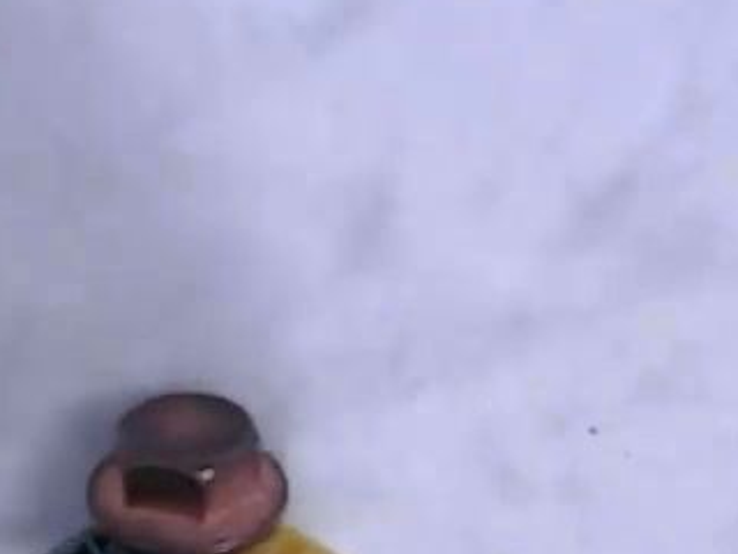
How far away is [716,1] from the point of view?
0.297ft

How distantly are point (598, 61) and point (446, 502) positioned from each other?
0.148 ft

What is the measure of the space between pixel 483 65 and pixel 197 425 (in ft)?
0.137

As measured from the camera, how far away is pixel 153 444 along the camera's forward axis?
3.87 inches

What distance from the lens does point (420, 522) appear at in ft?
0.357

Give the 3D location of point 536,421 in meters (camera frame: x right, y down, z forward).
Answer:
(0.016, 0.014, 0.105)

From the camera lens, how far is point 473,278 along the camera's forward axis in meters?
0.098

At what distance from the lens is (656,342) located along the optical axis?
0.103 meters

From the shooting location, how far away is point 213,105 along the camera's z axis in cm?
9.0

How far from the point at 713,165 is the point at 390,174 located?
0.090 feet

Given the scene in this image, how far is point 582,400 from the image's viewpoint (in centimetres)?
10.5

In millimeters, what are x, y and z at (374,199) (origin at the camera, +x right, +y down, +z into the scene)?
(0, -7, 94)

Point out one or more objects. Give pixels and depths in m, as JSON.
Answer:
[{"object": "copper-coloured hex-head metal bolt", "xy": [190, 481], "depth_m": 0.097}]

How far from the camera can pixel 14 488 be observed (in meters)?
0.103

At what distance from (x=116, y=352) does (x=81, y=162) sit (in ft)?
0.062
